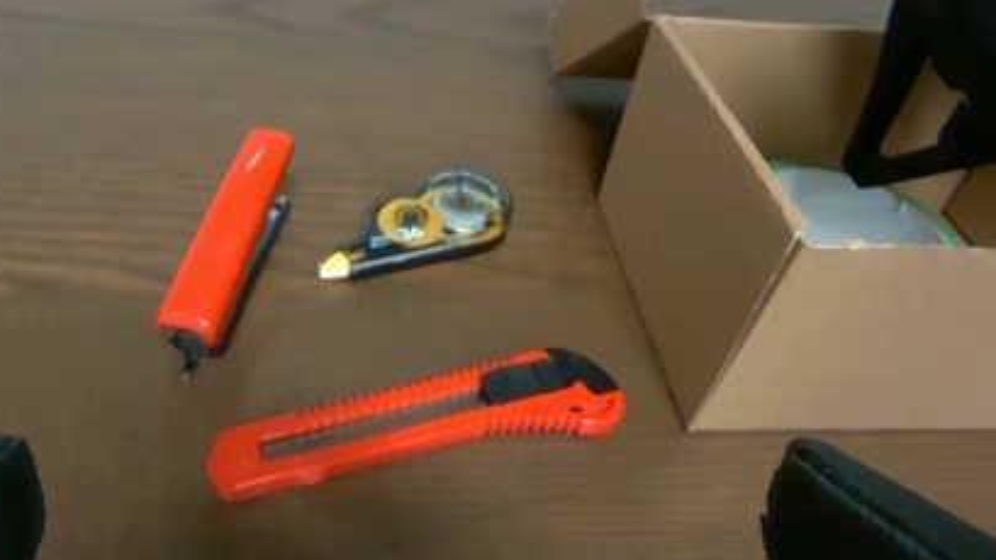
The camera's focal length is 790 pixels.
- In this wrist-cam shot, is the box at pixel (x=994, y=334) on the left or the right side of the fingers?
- Right.
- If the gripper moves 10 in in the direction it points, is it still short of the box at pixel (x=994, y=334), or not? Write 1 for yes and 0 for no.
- 0
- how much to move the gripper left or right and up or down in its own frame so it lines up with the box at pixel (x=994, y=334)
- Right 7.6 in / down 3.1 in.
